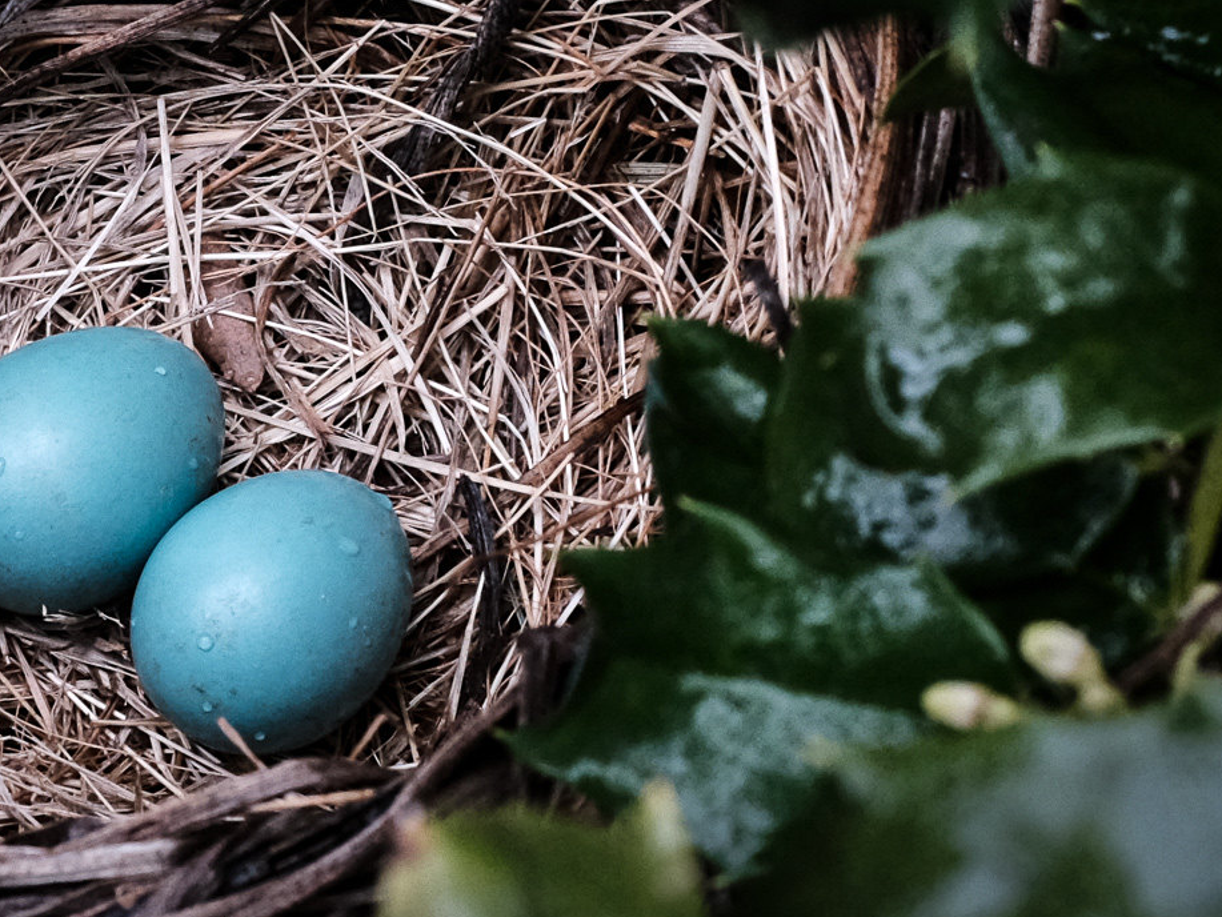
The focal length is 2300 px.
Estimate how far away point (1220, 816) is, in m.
0.153
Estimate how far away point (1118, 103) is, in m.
0.223
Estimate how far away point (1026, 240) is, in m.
0.187
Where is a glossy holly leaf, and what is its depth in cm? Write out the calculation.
Pixel: (746, 672)
Endpoints: (512, 743), (988, 623)
Apparent span = √((988 - 512)² + (743 - 623)²) = 491 px
Real span ≈ 4.4 cm
Depth = focal length · real span / apparent span = 2300 · 4.4 / 491 = 20.6 cm
